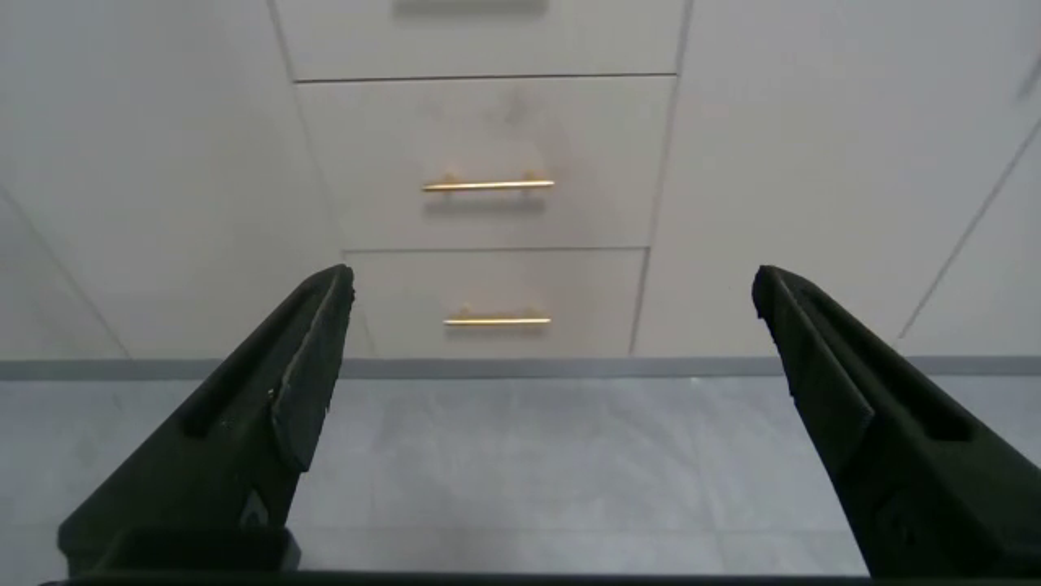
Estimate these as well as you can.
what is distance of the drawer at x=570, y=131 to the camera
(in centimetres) The drawer at x=570, y=131 is at a depth of 60.4 cm.
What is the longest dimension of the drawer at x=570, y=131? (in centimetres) The length of the drawer at x=570, y=131 is about 40.2 cm.
